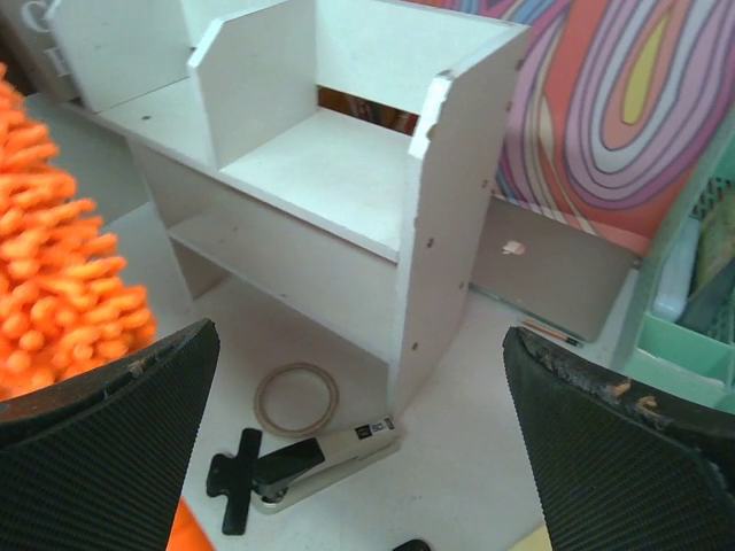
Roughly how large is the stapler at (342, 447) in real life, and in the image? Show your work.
Physical size ≈ 14.4 cm
Opposite edges: (253, 492), (391, 423)
Apparent size = √((391 - 253)² + (492 - 423)²) = 154 px
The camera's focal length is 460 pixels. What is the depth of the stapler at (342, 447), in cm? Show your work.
Depth = focal length × physical size / apparent size = 460 × 14.4 / 154 = 43.0 cm
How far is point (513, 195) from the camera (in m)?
0.780
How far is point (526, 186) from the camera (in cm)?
75.8
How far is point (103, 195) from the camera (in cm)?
70.5
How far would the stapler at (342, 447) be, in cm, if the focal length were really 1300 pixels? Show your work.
Depth = focal length × physical size / apparent size = 1300 × 14.4 / 154 = 121.6 cm
